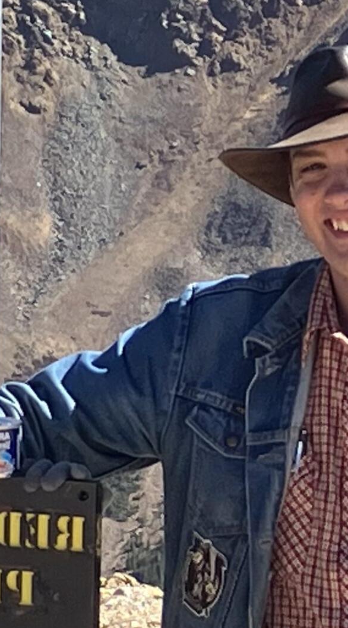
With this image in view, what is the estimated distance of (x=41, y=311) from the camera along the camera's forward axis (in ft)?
123

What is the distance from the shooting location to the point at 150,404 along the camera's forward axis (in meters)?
3.20

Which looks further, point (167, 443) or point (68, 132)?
point (68, 132)

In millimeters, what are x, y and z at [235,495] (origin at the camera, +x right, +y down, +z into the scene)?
(104, 307, 3096)

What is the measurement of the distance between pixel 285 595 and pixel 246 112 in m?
39.4

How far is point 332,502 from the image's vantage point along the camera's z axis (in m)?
3.02

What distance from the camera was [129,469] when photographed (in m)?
3.44

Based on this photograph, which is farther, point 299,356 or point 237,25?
point 237,25

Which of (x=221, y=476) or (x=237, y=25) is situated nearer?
(x=221, y=476)

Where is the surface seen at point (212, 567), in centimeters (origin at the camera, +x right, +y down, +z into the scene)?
(7, 43, 311)

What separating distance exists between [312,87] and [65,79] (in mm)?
39571

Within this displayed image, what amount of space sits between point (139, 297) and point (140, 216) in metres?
3.02

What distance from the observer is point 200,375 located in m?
3.19

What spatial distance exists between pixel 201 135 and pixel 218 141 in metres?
0.71

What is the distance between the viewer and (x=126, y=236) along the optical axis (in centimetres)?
3980

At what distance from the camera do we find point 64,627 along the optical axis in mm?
3125

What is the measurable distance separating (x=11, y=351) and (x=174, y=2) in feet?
39.3

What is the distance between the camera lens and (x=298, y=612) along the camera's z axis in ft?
9.89

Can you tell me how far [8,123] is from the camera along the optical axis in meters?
39.9

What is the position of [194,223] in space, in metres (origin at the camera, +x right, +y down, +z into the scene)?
(0.44, -1.96, 39.30)

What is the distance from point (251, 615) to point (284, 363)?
43cm
